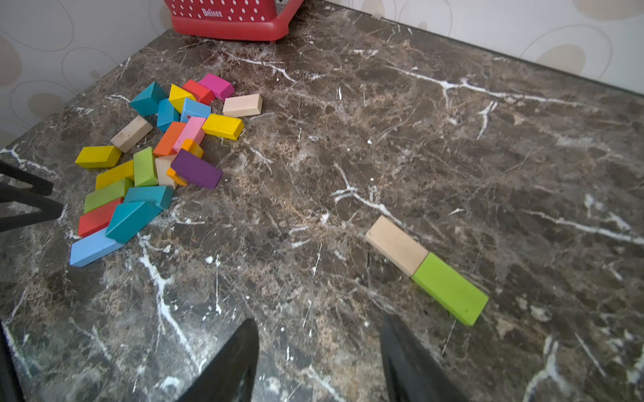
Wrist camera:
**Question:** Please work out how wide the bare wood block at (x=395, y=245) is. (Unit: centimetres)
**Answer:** 3.2 cm.

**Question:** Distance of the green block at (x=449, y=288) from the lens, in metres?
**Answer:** 0.213 m.

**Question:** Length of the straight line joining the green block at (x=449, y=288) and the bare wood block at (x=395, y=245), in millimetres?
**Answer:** 59 mm.

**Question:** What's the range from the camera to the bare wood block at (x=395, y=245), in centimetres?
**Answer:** 23.7 cm.

